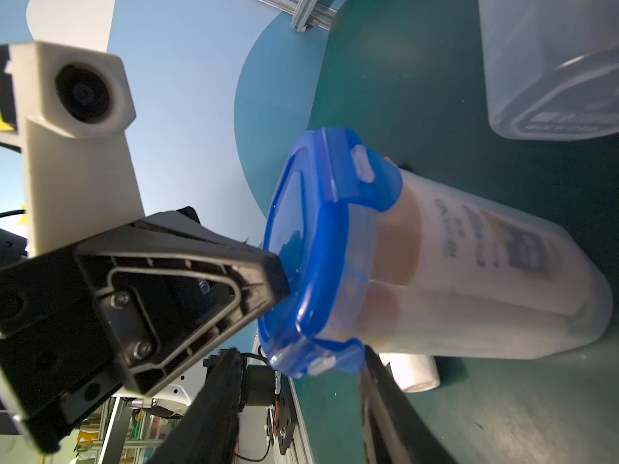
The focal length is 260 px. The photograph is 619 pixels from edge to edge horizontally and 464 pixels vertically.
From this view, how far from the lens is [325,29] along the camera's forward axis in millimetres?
667

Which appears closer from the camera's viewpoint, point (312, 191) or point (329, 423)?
point (312, 191)

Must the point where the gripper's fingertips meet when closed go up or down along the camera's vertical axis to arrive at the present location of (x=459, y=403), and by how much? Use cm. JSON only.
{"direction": "down", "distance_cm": 5.9}

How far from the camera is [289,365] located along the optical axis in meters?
0.086

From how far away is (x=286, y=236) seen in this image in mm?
104

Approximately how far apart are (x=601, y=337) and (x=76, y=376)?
8.72 inches

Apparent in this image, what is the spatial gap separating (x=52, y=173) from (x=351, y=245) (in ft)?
0.395

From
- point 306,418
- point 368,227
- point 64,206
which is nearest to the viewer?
point 368,227

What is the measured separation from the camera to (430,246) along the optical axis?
3.39 inches

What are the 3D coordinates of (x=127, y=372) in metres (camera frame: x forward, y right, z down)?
(0.104, -0.074, 0.053)

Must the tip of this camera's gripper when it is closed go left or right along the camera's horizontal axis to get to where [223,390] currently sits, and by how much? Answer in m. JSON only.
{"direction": "left", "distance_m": 0.019}

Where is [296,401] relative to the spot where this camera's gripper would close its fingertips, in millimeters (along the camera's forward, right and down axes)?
(338, -18, 210)

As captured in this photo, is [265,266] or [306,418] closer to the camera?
[265,266]

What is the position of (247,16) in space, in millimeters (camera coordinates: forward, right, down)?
(616, -156, -506)

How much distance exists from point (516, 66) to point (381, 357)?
8.18 inches

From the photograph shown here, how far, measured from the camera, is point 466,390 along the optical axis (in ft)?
0.596

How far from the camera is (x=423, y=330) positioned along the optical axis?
94mm

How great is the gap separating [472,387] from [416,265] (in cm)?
14.3

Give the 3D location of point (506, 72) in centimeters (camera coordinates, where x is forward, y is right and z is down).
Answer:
(11.7, 8.7, -6.6)

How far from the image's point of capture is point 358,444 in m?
0.273

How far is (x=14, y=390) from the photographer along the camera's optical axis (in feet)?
0.270

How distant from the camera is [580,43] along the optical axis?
9.5 cm

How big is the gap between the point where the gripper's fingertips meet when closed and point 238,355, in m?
0.024

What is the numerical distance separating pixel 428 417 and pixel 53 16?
928mm

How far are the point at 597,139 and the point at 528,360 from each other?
112 millimetres

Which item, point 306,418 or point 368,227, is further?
point 306,418

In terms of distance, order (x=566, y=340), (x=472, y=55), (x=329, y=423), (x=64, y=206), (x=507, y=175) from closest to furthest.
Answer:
(x=64, y=206), (x=566, y=340), (x=507, y=175), (x=472, y=55), (x=329, y=423)
